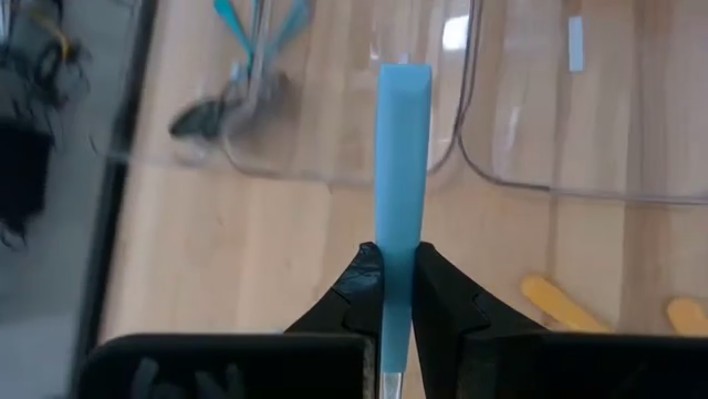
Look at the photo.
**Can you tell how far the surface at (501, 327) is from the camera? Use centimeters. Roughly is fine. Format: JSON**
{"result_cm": 6}

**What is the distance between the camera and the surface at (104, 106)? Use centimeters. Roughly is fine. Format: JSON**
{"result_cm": 198}

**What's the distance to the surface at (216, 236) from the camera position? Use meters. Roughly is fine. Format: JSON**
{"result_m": 0.40}

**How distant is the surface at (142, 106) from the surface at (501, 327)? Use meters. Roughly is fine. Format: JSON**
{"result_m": 0.55}

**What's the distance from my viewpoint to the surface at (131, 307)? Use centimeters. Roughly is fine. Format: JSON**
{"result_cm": 44}

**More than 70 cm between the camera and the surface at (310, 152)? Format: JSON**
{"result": false}

